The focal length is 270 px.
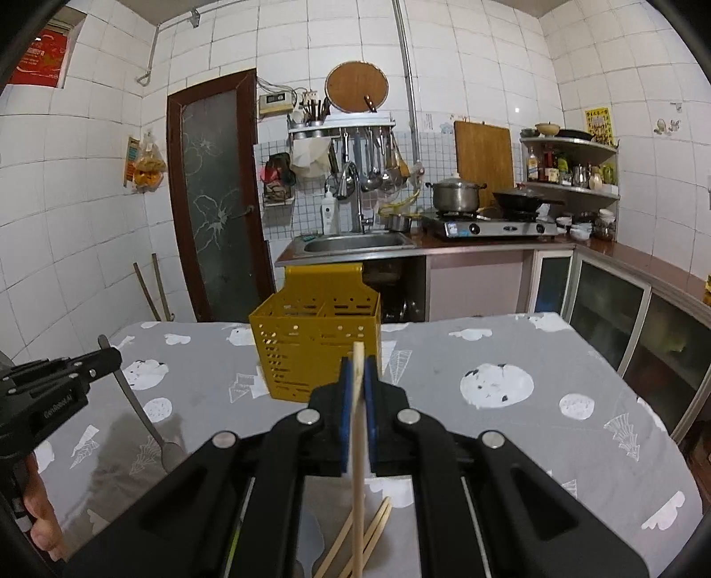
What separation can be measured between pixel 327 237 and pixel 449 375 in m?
1.190

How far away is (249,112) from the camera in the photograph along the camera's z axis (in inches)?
50.66

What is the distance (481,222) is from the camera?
113.3cm

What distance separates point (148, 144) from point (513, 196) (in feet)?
7.153

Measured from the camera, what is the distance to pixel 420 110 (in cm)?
136.0

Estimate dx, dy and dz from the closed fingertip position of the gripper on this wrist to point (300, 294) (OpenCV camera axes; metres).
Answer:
(-0.077, -0.034, 0.240)

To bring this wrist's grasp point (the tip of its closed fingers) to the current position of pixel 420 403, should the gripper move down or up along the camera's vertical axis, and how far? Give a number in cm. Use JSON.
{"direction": "down", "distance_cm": 10.6}

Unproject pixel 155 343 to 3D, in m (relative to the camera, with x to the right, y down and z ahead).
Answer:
(-0.445, 0.114, 0.479)

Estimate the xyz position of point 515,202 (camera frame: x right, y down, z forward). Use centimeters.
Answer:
(84.0, -47.5, 121.6)

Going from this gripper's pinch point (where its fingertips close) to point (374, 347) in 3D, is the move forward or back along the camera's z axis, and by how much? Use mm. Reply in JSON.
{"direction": "forward", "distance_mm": 168}

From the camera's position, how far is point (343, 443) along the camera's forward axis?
0.217ft

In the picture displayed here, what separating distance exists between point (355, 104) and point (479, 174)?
86.7cm

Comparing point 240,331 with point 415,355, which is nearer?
point 415,355

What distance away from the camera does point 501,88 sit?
1300 millimetres

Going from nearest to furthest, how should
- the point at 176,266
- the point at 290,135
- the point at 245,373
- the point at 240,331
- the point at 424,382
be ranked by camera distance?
the point at 424,382
the point at 245,373
the point at 240,331
the point at 290,135
the point at 176,266

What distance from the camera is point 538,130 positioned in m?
1.278

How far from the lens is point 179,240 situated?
1532 mm

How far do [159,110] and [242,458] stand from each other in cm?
212.7

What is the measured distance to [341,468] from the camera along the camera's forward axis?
61mm

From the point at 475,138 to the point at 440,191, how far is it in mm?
615

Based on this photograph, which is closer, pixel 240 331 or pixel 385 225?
pixel 240 331

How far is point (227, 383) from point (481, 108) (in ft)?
6.405

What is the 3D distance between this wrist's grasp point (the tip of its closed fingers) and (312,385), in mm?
225

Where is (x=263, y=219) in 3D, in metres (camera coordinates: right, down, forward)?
(-0.556, -0.434, 1.536)

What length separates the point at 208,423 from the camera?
0.978ft

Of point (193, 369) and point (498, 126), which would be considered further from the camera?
point (498, 126)

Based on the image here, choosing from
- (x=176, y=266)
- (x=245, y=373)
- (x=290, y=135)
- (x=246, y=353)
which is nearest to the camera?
(x=245, y=373)
